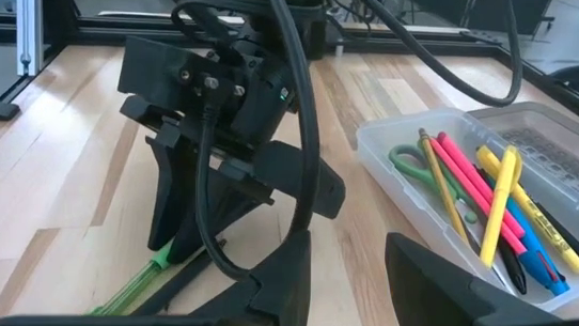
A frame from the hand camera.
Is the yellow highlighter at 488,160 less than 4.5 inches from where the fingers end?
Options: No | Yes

No

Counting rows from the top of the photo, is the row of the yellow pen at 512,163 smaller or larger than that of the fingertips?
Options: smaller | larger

smaller

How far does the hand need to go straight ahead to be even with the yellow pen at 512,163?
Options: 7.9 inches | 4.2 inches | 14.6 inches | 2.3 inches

7.9 inches

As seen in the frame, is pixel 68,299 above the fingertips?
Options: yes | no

no

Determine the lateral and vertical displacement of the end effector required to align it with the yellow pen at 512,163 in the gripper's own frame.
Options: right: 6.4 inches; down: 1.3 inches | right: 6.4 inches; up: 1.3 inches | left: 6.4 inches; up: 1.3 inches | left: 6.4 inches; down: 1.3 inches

right: 6.4 inches; down: 1.3 inches

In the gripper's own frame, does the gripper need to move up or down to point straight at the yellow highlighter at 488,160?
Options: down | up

down

